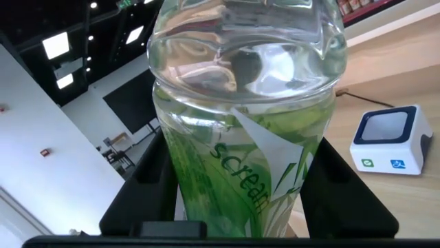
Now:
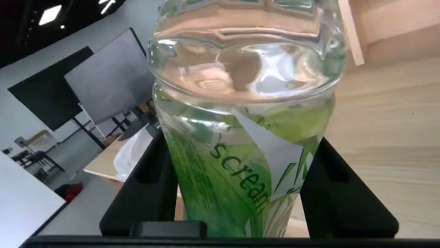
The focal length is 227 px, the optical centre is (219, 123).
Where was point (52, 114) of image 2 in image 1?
[132, 120]
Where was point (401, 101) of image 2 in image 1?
out of view
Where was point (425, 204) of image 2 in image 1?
out of view
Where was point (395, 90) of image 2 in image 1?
out of view
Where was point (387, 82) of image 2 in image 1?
out of view
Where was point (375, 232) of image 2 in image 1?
on the gripper
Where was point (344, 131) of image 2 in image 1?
out of view
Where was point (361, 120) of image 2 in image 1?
out of view
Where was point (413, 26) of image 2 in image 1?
out of view
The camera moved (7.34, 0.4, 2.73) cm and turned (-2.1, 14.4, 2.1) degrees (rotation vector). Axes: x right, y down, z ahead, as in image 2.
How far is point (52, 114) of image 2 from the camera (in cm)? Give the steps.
Same point in image 1: (132, 120)
Lens distortion: small
Without the rotation = (132, 120) rotated by (2.1, -14.4, -2.1) degrees = (58, 115)
Shift in x = 58 - 52 = 6 px, too small to triangulate
Depth by eye ≈ 337.2 cm
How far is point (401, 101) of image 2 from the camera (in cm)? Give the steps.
Same point in image 1: out of view, so can't triangulate
Depth by eye ≈ 37.7 cm
